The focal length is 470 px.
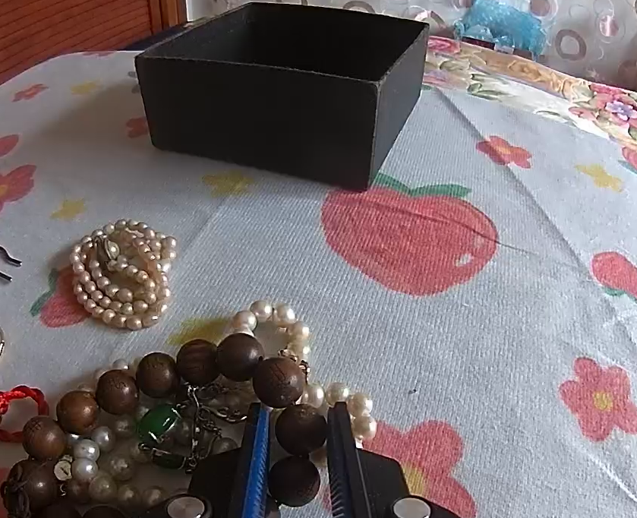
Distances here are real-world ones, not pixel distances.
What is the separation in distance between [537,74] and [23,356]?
4.490 ft

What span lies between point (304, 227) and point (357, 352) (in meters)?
0.068

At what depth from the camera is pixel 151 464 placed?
11.6cm

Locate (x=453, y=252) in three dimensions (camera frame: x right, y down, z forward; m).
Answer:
(0.058, -0.003, 0.194)

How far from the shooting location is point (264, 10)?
29.4cm

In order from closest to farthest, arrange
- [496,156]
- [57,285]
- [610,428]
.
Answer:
[610,428], [57,285], [496,156]

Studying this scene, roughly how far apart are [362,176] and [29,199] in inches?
6.95

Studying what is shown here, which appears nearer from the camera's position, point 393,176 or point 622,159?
point 393,176

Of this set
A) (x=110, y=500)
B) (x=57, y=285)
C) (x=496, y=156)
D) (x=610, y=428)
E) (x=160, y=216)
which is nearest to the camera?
(x=110, y=500)

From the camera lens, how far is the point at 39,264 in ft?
0.599

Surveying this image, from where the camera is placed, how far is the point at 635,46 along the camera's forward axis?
1.519m

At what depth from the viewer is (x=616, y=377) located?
0.485 ft

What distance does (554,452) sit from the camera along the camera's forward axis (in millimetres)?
127

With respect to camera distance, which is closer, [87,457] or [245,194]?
[87,457]

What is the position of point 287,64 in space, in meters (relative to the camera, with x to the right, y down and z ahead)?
(-0.021, -0.139, 0.313)

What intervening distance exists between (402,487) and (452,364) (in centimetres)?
7.6

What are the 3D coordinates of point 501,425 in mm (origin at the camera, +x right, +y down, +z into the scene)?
(59, 52, 135)

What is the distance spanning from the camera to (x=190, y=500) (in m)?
0.074

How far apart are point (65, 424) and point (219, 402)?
0.151 ft

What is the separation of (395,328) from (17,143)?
0.918 feet

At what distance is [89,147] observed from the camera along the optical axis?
0.847ft

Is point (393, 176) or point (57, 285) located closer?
point (57, 285)

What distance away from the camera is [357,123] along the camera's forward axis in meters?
0.197
